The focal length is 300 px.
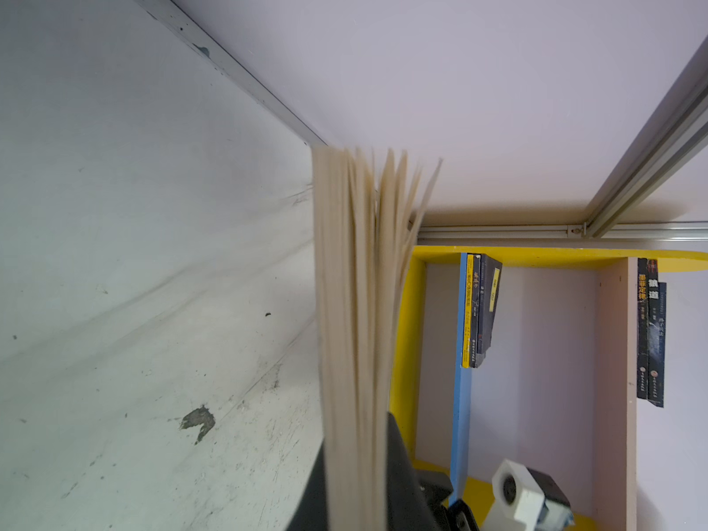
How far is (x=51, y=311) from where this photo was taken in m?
0.169

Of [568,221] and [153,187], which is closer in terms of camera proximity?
[153,187]

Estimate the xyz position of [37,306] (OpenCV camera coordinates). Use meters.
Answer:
(-0.167, 0.020, 0.164)

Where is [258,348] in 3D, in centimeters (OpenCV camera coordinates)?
(-9.5, 7.7, 30.2)

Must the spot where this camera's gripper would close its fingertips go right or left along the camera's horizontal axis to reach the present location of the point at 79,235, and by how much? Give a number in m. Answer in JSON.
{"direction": "left", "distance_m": 0.160}

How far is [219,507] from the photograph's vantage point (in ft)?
0.885

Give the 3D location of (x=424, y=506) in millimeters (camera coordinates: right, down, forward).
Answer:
(14, 46, 61)

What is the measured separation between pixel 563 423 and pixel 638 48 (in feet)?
2.268

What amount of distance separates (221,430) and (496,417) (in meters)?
0.672

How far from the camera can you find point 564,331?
0.668 metres

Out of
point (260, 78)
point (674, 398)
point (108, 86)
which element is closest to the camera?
point (108, 86)

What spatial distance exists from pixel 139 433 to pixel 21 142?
174 millimetres

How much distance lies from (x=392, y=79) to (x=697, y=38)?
0.231 m

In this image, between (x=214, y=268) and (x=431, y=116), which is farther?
(x=431, y=116)

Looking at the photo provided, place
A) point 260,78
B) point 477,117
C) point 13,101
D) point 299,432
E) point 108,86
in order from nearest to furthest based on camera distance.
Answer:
1. point 13,101
2. point 108,86
3. point 260,78
4. point 477,117
5. point 299,432

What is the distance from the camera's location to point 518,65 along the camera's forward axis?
0.835ft

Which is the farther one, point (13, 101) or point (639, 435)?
point (639, 435)

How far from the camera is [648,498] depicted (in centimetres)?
57.4

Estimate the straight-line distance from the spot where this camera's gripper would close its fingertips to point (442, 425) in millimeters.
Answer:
794

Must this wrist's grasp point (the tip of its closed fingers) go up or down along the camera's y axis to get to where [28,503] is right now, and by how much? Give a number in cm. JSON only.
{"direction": "down", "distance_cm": 6.7}

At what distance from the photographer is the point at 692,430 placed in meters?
0.555

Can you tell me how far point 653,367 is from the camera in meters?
0.450

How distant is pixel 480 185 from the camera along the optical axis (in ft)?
1.678

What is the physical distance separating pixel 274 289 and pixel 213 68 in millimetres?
191

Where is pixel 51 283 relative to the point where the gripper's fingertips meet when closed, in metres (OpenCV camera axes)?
(-0.167, -0.041, 0.073)

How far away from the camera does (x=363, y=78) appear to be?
296mm

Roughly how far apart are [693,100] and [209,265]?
17.36 inches
